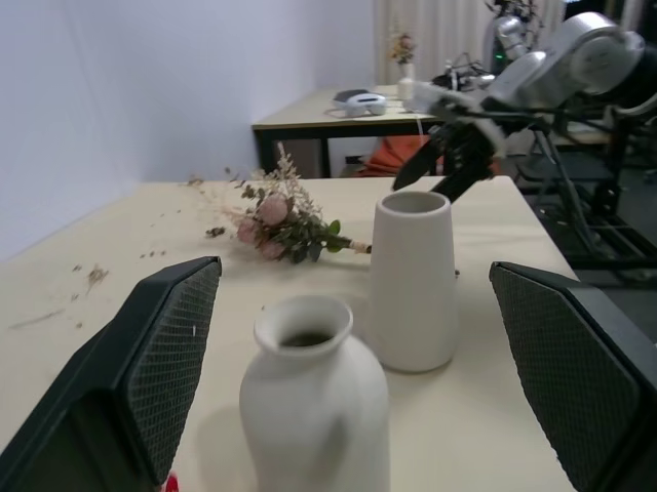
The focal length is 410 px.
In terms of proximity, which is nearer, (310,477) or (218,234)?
(310,477)

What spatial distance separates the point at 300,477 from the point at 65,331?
362 millimetres

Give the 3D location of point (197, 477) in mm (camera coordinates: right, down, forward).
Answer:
(-85, 150, 261)

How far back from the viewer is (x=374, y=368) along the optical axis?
0.685 feet

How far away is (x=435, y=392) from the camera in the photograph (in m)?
0.316

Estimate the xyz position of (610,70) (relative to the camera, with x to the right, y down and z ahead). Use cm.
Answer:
(24.7, -15.6, 35.1)

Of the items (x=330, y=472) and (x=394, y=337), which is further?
(x=394, y=337)

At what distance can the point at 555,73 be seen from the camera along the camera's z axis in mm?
362

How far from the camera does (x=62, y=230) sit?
0.711 meters

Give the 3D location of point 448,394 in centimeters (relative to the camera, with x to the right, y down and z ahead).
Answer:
(9.3, 11.4, 31.3)

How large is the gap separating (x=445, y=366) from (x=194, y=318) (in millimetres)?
296

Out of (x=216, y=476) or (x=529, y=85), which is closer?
(x=216, y=476)

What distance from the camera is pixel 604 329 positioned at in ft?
0.215

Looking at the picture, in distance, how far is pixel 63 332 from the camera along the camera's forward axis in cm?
43.1

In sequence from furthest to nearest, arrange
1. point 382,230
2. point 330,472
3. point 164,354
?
point 382,230, point 330,472, point 164,354

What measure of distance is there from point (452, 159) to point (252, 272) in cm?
27.4

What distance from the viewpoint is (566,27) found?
0.365 meters

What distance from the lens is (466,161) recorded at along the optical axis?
383 mm

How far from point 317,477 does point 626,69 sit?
407 millimetres

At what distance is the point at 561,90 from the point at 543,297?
1.215ft

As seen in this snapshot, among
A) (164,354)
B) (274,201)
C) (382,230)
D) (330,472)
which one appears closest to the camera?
(164,354)

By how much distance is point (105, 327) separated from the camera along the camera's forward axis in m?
0.069
